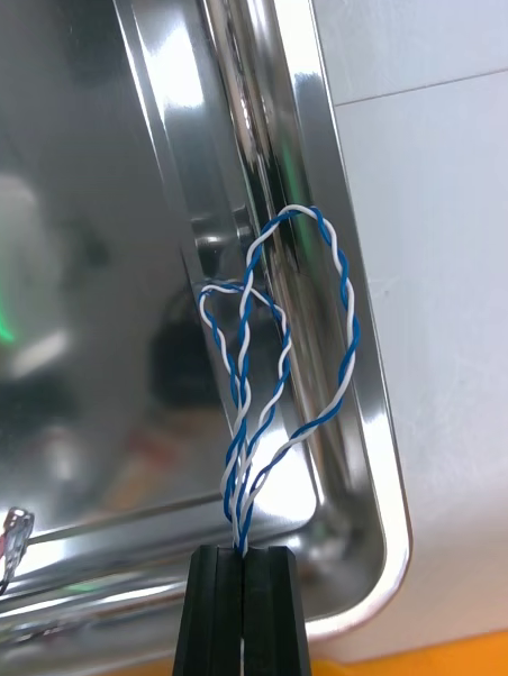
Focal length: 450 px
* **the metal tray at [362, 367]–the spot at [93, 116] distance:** 5.1 inches
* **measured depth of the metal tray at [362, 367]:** 5.9 inches
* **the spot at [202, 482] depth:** 7.3 inches
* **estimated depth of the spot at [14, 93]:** 6.0 inches
